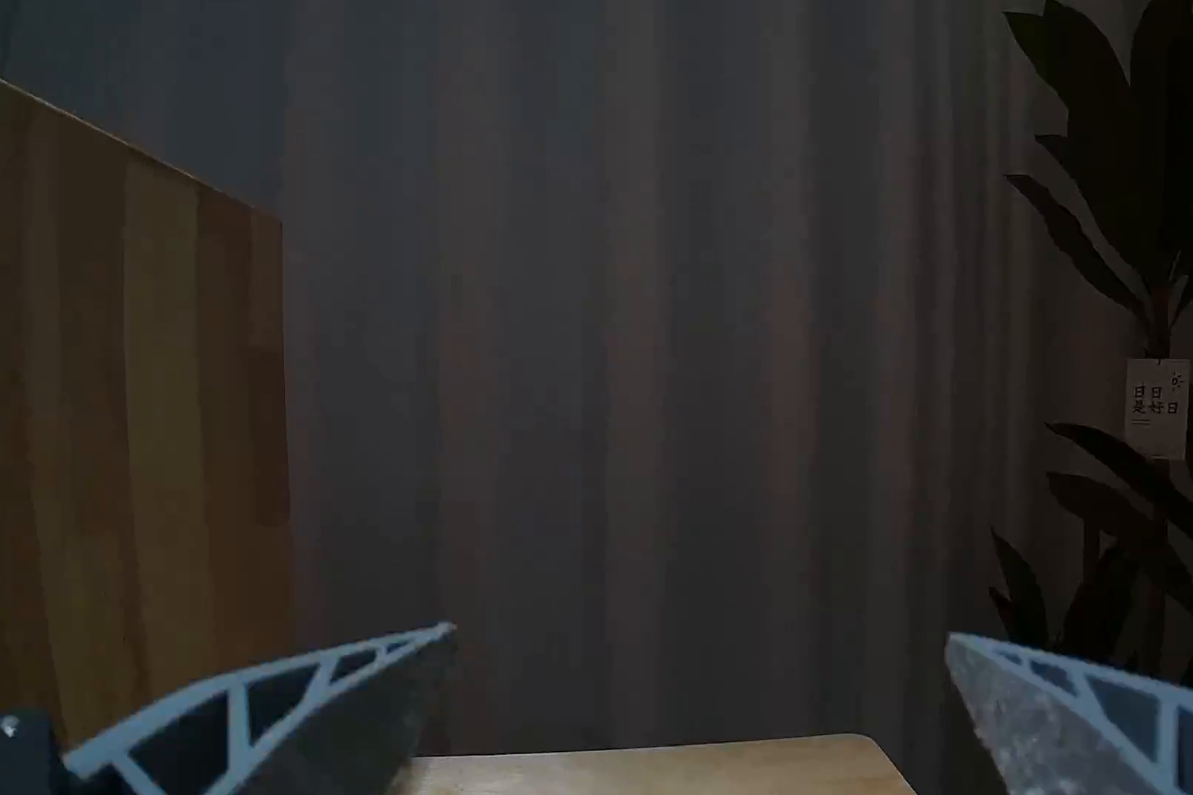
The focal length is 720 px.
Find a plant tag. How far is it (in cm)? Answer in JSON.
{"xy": [1159, 381], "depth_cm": 85.4}
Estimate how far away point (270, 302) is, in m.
0.468
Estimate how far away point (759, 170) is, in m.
1.041
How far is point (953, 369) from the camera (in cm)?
110.9
